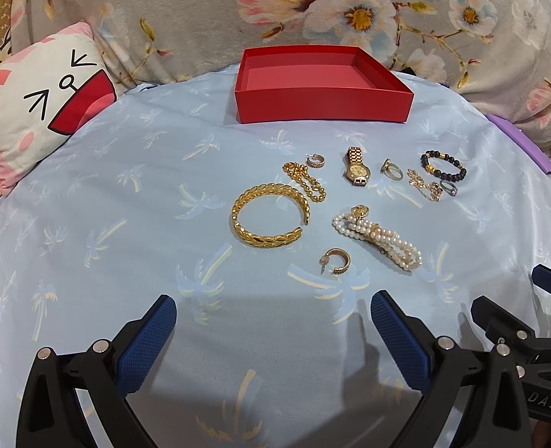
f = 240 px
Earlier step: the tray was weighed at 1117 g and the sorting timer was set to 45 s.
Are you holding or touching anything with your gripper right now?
No, my gripper's fingers are open with nothing between them.
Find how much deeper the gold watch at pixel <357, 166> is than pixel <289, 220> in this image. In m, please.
Approx. 0.034 metres.
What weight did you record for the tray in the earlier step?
1117 g
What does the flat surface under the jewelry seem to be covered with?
It seems to be covered with a light blue patterned fabric.
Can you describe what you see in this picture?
Several pieces of jewelry, including a gold bangle, a watch and a pearl bracelet, are spread on a light blue patterned cloth in front of an open red box, with black gripper fingers in the foreground.
